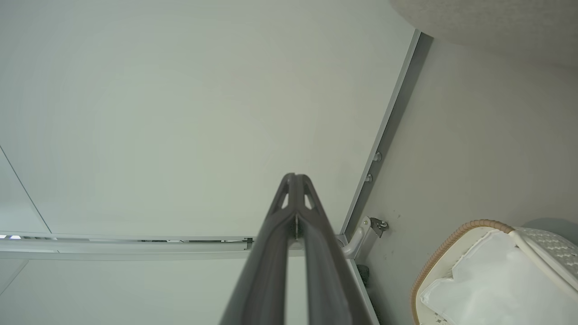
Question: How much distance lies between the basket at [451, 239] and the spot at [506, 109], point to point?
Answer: around 29.2 cm

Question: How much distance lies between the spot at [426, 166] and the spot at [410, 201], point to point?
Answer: around 12.7 cm

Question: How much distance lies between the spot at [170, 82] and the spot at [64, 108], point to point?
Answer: around 30.1 cm

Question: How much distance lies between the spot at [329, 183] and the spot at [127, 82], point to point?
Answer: around 70.3 cm

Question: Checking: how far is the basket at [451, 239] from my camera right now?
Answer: around 37.0 cm

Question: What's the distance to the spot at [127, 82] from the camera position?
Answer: around 57.1 cm

